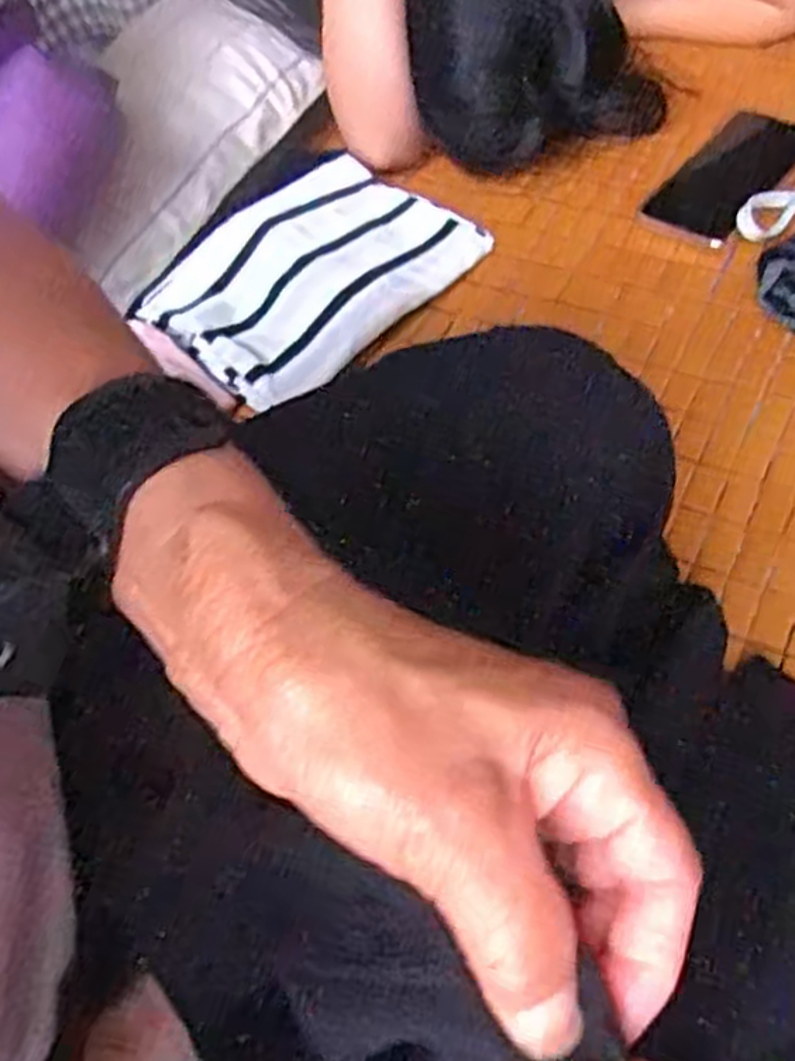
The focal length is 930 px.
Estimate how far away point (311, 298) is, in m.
0.657
